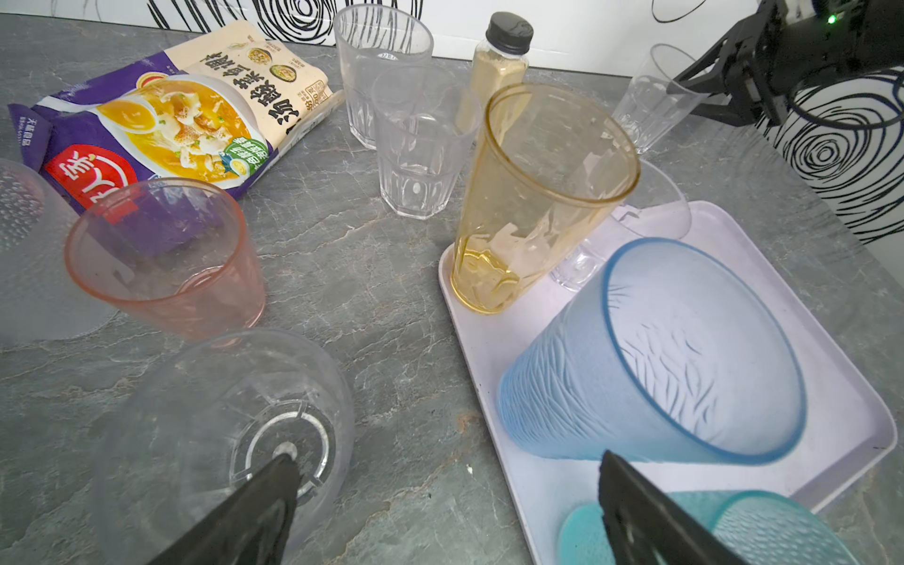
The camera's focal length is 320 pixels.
In reach or out of reach: with a 0.06 meters straight-line reach from the fingertips, is the frosted tumbler near <660, 371> within reach?
A. No B. Yes
A. No
which side of the image does the snack packet near <196, 112> need to move toward to line up with the gripper?
A. right B. left
A. right
Measured from the camera, is the frosted tumbler near <660, 371> closer or farther than the snack packet near <196, 112>?
A. closer B. farther
A. closer
To get to the snack packet near <196, 112>, what vertical direction in the photo does the frosted tumbler near <660, 371> need to move in?
A. down B. up
B. up
